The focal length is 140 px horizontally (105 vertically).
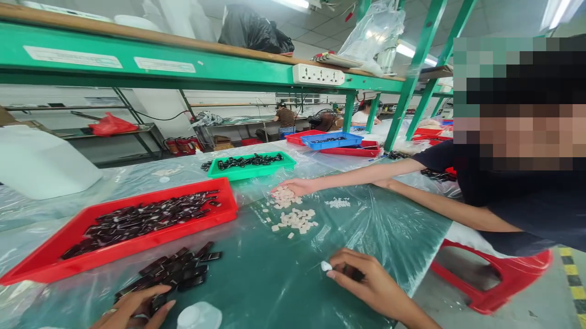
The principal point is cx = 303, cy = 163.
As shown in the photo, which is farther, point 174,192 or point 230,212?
point 174,192

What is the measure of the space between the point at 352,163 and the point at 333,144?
0.623ft

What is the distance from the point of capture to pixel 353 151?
86.4 cm

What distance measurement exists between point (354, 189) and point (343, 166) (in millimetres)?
233

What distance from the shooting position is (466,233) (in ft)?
1.863

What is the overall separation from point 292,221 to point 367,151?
2.278 ft

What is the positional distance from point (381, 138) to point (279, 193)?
3.225 ft

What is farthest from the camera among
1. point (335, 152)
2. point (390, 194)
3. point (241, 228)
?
point (335, 152)

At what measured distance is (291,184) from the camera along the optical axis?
0.493 metres

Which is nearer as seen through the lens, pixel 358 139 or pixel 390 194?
pixel 390 194

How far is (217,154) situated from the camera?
0.961 m

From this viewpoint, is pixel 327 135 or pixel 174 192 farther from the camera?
pixel 327 135

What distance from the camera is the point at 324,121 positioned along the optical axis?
1663mm

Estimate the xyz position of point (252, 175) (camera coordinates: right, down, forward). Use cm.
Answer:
(-22.8, 6.9, 63.8)

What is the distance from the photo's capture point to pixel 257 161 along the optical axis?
79.4 cm

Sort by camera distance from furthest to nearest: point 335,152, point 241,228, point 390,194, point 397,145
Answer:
point 397,145 > point 335,152 > point 390,194 > point 241,228

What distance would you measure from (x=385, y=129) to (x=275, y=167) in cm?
109.4

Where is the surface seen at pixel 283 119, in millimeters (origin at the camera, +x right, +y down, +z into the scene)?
(-403, -1124, 2746)

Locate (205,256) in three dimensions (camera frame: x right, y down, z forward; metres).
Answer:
(-0.220, 0.275, 0.318)

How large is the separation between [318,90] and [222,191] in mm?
743

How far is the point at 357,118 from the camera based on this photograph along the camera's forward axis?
2.057 metres

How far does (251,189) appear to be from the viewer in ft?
1.901

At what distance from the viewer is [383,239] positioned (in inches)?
13.68
